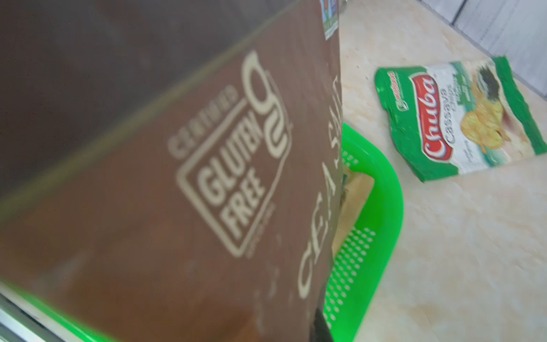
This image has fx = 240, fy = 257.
Input: What is the depth value of pixel (x=371, y=13) in meters? No need to be exact. Format: JSON
Output: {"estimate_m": 0.41}
Input: Guess how far pixel (x=487, y=12) is from the lens. Measure in meters. No need to be exact. Format: JSON
Output: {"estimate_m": 0.40}
Input: Say whether pixel (x=527, y=6) is located less than 0.23 m from the camera that shot this. Format: JSON
Output: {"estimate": false}
Input: Depth to pixel (x=445, y=188), please. Measure in meters. No need to be exact. Format: JSON
Output: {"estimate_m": 0.34}
Input: Depth check: which is nearer the camera, pixel (x=464, y=307) or pixel (x=534, y=12)? Format: JSON
Output: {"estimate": "pixel (x=464, y=307)"}
Input: Pixel (x=398, y=77) is how far from the camera in meters? No need to be exact. Format: JSON
Output: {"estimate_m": 0.36}
